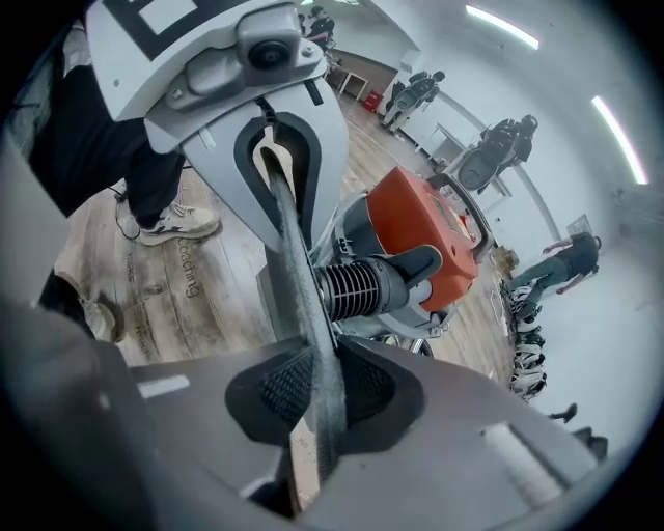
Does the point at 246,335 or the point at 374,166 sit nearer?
the point at 246,335

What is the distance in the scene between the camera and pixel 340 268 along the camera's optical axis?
0.140m

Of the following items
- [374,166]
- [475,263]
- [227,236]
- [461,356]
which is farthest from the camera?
[374,166]

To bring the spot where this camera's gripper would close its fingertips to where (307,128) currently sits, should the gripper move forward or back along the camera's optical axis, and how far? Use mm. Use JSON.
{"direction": "back", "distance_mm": 27}

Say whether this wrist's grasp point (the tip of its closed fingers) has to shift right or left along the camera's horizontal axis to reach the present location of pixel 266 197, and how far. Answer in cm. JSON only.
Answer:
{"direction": "left", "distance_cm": 3.7}

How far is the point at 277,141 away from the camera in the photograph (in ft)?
0.339

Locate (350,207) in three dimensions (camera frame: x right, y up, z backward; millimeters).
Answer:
(27, 84, -240)

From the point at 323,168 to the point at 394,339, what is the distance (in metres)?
0.648

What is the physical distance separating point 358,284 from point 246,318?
16.29 inches

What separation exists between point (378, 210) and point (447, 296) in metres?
0.152

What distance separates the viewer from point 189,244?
0.409m

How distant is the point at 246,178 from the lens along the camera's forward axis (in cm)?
8.5

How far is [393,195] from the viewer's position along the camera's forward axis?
188mm

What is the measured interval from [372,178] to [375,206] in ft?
3.643

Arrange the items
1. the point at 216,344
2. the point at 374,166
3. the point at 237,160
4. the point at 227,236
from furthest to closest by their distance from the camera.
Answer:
the point at 374,166, the point at 227,236, the point at 216,344, the point at 237,160

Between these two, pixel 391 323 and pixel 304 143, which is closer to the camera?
pixel 304 143

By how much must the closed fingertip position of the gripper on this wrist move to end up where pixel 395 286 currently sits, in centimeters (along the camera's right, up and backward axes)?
(6.9, 2.7, -4.1)

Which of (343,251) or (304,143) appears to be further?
(343,251)

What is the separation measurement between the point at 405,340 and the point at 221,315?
26.19 inches

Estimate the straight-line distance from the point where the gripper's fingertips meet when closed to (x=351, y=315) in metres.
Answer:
0.039

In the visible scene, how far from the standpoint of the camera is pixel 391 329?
21.8 centimetres

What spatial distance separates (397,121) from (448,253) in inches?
166.86

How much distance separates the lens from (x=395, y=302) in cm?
15.1

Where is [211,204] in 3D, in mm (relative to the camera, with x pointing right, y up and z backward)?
(-471, 216, -496)

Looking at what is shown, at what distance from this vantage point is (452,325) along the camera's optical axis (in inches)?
31.60

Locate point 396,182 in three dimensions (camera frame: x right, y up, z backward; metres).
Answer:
(0.085, 0.105, -0.187)

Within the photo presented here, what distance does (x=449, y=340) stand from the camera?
0.732 metres
